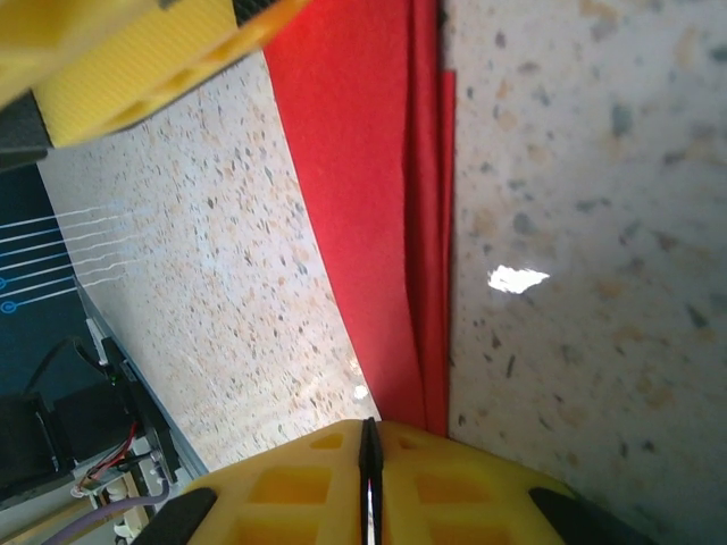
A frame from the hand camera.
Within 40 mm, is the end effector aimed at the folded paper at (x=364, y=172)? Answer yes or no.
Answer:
No
